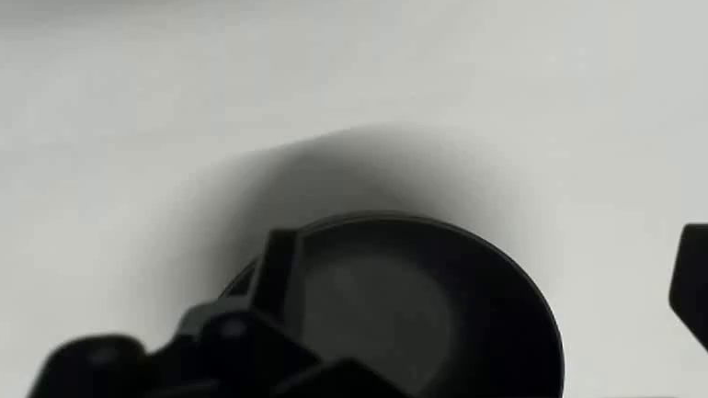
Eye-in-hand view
Q: does the point at (519, 296) sit closer to the lens than the point at (688, 295) does
A. No
B. Yes
A: A.
Q: Please report the distance between the lens and the point at (610, 192).
A. 35 cm
B. 67 cm
A: A.
Q: What is the distance between the camera and the point at (269, 46)?
A. 50 cm
B. 32 cm
C. 78 cm
A: B.
Q: What's the 3D distance the point at (519, 164) to the point at (269, 46)?
A. 45 cm
B. 13 cm
C. 82 cm
D. 25 cm
A: B.
